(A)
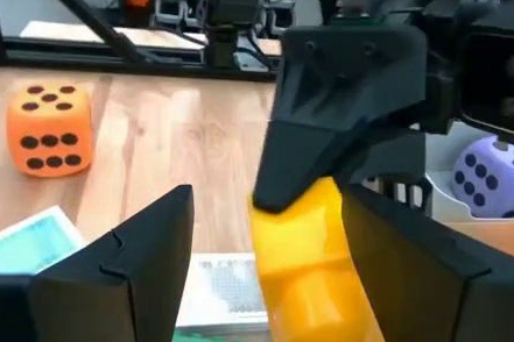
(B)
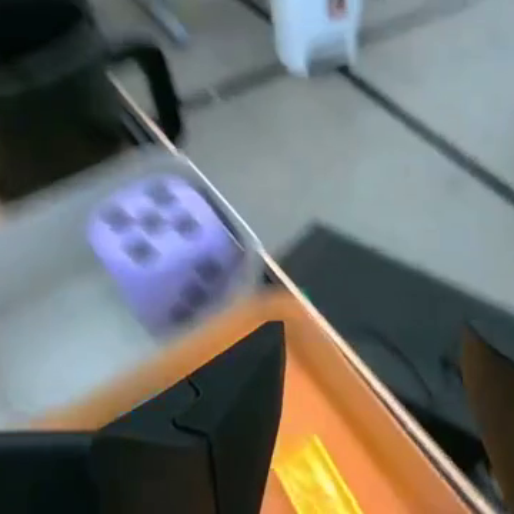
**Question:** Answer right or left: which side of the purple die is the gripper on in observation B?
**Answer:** right

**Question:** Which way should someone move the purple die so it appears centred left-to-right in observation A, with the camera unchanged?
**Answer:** left

